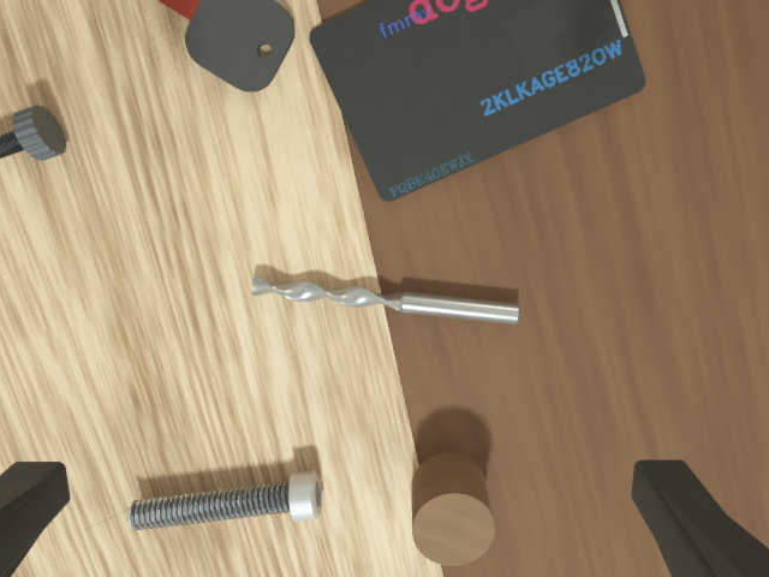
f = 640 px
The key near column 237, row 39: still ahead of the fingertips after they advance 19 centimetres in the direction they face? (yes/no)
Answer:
No
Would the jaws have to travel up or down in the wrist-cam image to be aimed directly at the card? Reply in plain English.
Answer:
I'd say up.
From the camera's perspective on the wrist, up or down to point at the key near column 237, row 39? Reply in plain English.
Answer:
Up, in its own frame.
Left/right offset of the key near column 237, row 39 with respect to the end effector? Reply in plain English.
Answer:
That's 4 centimetres left.
